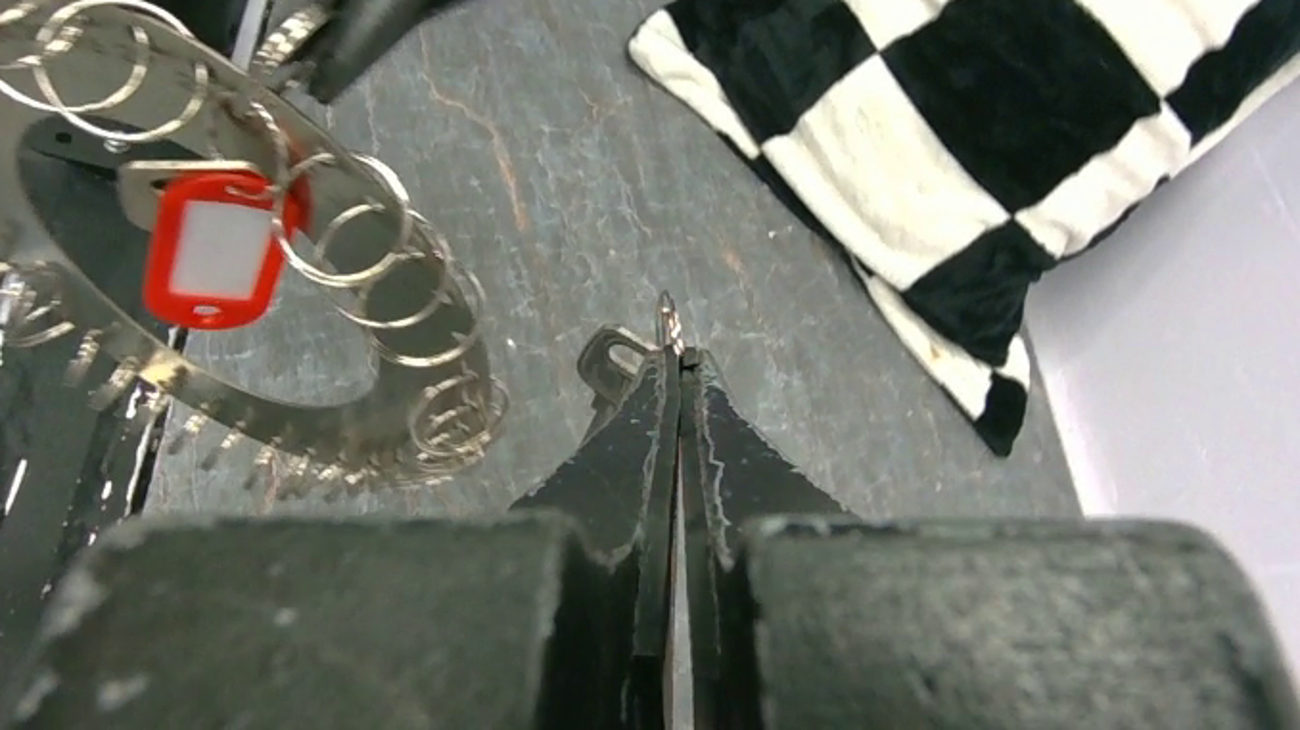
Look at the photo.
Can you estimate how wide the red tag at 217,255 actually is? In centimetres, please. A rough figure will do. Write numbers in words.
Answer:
two centimetres
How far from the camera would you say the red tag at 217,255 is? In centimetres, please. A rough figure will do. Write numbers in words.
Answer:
fifteen centimetres
